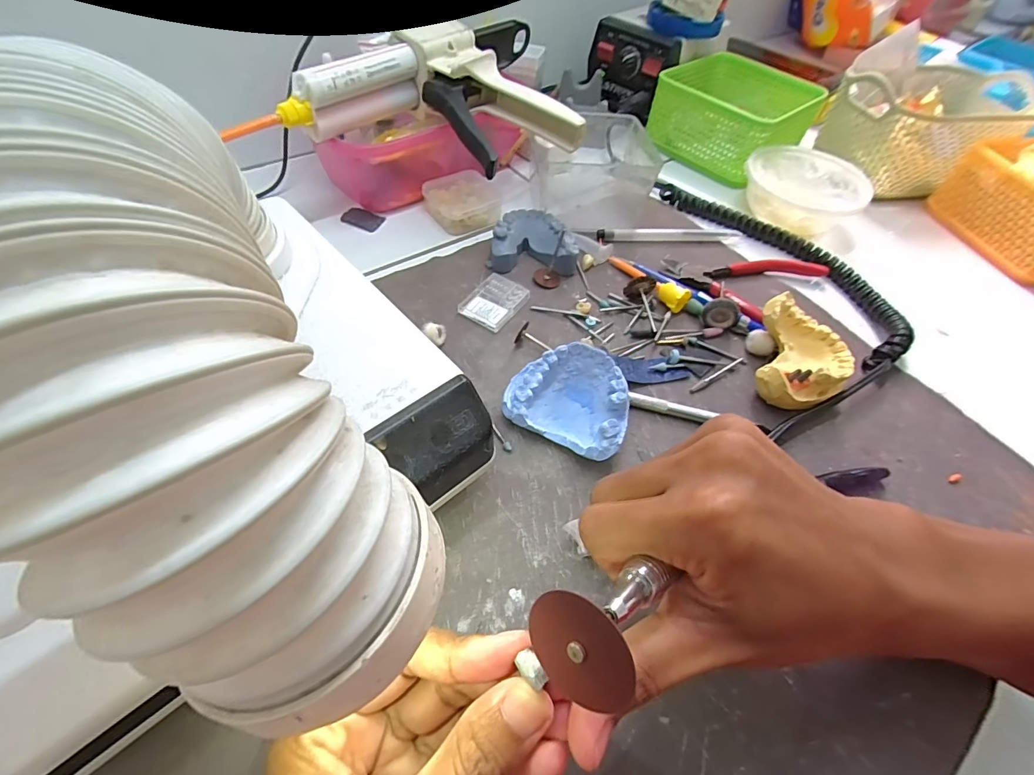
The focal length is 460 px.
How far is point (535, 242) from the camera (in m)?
0.35
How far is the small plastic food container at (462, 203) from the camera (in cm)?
39.8
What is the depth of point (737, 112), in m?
0.46
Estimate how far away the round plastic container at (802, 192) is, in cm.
41.7
